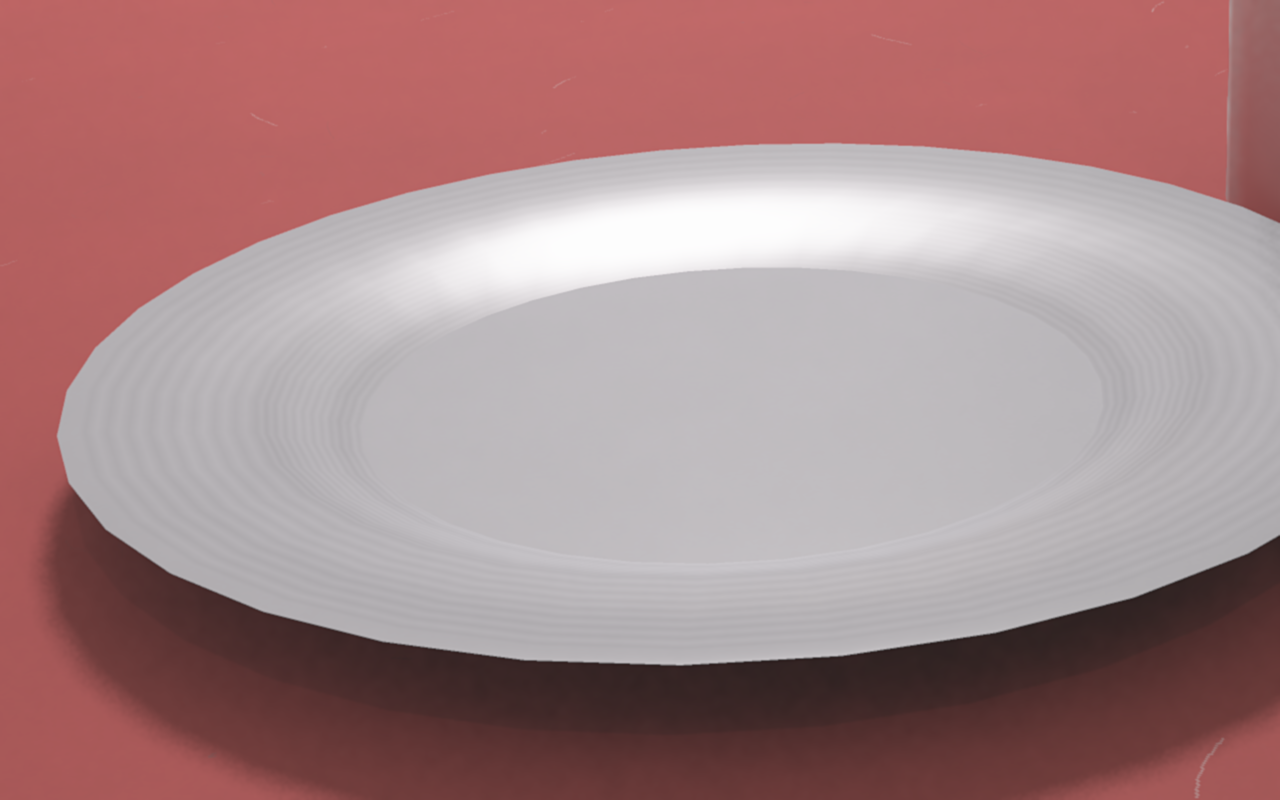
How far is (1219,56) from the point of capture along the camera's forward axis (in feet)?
1.63

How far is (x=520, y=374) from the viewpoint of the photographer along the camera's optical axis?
1.073 feet

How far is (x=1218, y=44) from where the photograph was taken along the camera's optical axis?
50.8 cm

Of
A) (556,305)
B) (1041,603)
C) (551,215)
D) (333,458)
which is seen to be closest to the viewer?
(1041,603)

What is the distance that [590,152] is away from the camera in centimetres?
45.7

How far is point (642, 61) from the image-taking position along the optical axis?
1.744 ft

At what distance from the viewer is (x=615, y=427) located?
1.002 ft

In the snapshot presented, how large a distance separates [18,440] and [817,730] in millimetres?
155

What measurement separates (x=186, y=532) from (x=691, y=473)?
0.235 feet

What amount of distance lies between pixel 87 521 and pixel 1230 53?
8.87 inches

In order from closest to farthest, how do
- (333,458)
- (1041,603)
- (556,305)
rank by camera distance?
(1041,603) → (333,458) → (556,305)

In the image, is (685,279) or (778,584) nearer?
(778,584)

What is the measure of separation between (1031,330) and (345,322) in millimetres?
114

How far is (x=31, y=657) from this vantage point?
0.26 metres

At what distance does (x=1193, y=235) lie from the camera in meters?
0.34

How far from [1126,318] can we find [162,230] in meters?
0.20

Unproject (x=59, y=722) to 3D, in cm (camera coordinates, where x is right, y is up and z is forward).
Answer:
(-7.0, -3.9, 24.5)

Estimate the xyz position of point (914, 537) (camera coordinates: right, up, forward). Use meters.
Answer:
(0.036, -0.018, 0.265)

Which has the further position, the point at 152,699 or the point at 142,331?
the point at 142,331

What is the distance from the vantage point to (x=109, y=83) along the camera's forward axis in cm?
54.9

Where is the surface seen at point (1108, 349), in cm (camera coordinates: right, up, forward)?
(7.3, 0.8, 31.7)

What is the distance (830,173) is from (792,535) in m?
0.13
